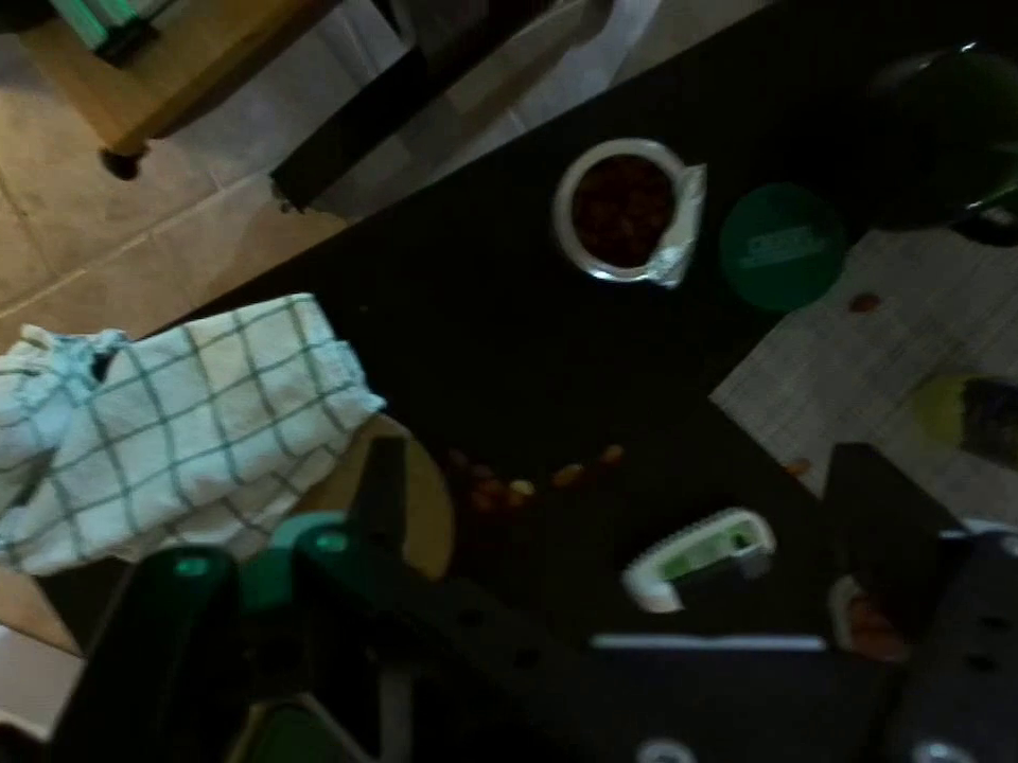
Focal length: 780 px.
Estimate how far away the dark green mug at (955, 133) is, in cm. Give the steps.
Real size ~ 9.4 cm
Edge pixels: (942, 224), (969, 45)
Size in the image = sqrt((969 - 942)**2 + (224 - 45)**2) = 181 px
Distance = focal length * real size / size in the image = 780 * 9.4 / 181 = 40.5 cm
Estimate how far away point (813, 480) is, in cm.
55.8
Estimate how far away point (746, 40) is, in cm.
51.4
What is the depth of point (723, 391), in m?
0.549
